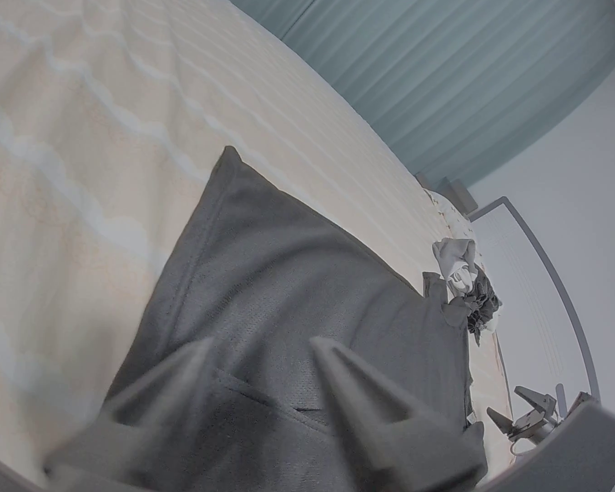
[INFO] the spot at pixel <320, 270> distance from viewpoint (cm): 20.0
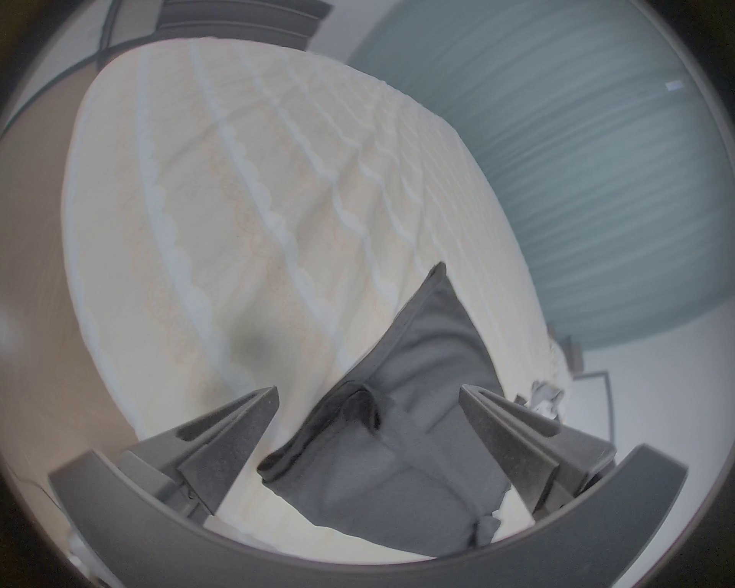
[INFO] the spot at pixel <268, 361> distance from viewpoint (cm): 11.9
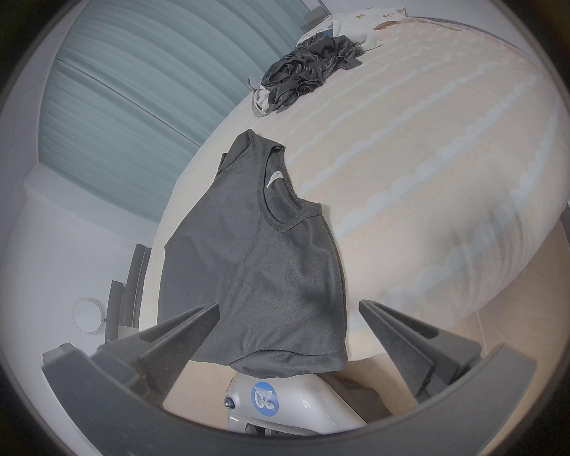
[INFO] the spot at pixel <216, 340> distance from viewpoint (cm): 19.8
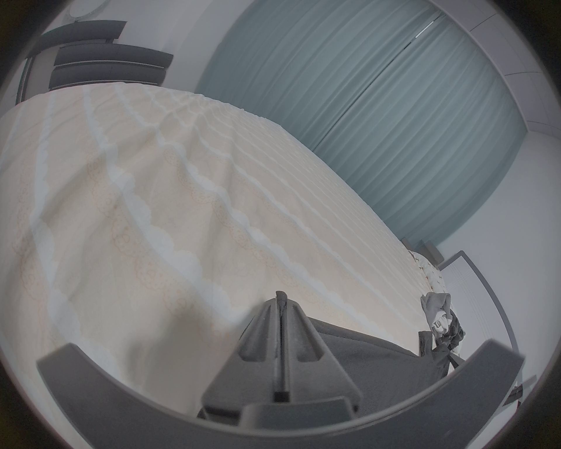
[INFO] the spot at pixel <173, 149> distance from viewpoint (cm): 14.4
